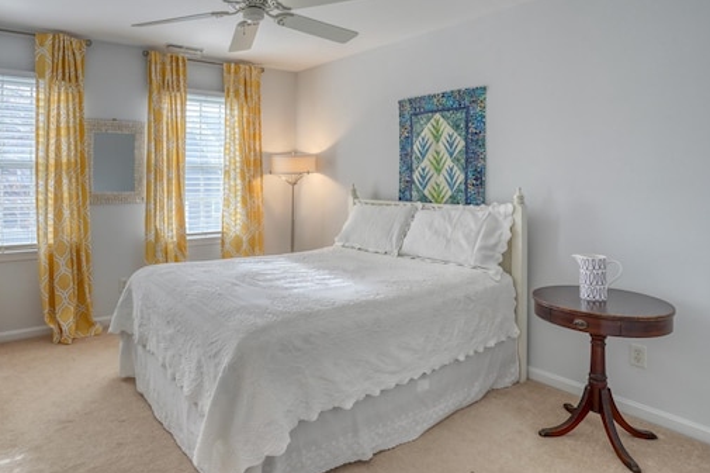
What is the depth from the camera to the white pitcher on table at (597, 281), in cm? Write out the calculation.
Edge pixels: (578, 271), (622, 271)
Actual size across the view ≈ 23.2 cm
Size in the image = 622 - 578 = 44 px
Focal length ≈ 470 px
Distance = focal length × actual size / size in the image = 470 × 23.2 / 44 = 247.8 cm
